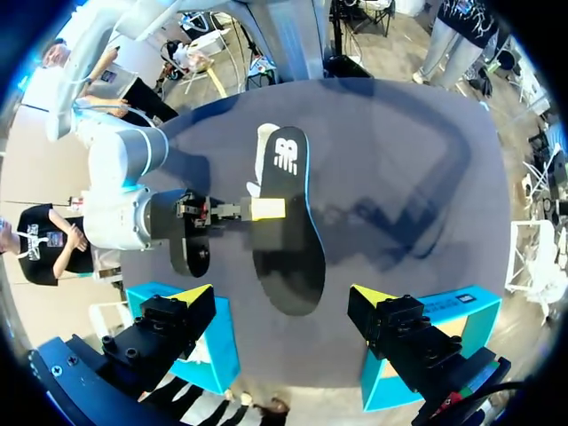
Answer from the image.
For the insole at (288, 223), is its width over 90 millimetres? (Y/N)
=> N
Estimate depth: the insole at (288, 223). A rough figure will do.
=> Depth: 9 inches.
